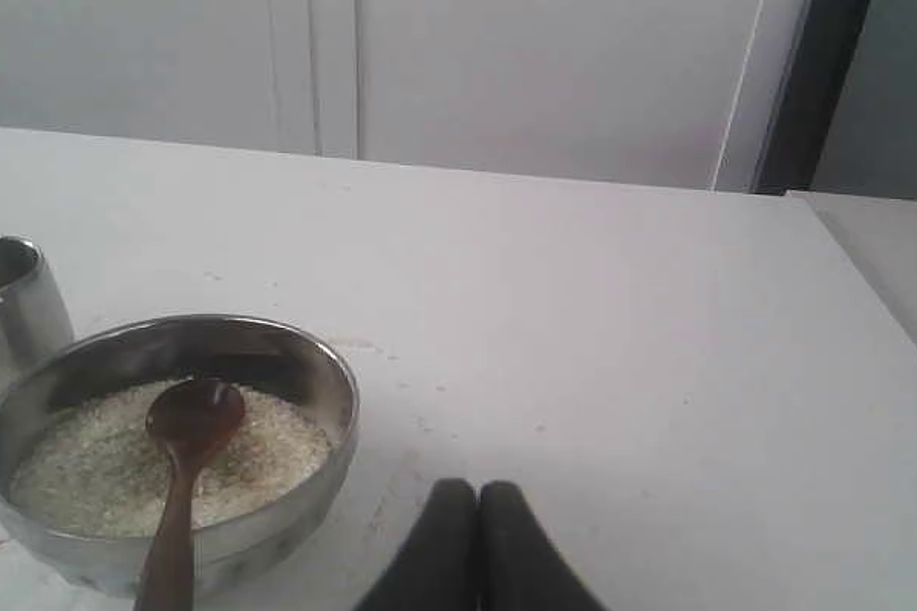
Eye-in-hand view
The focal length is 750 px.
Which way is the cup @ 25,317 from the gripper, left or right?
left
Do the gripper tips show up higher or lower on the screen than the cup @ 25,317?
lower
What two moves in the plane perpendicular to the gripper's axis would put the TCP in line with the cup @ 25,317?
21.4 cm to the left; 4.7 cm down
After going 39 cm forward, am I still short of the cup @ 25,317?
no
